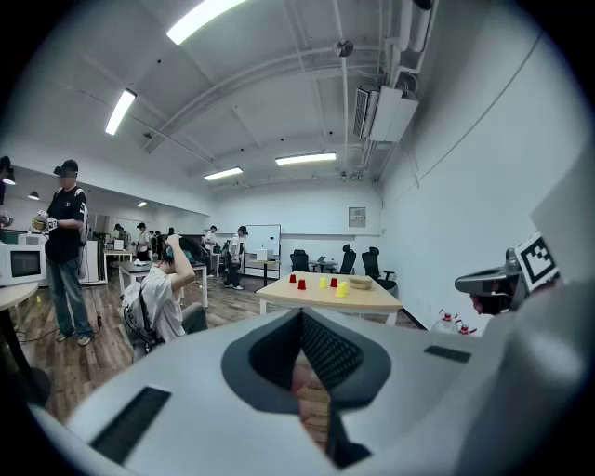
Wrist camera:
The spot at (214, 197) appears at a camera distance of 486 centimeters.
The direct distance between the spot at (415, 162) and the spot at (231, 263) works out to 408 centimeters.
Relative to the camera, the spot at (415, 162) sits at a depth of 165 centimeters.
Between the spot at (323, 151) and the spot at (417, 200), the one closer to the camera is the spot at (417, 200).
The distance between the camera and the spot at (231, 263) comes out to 310 centimeters.
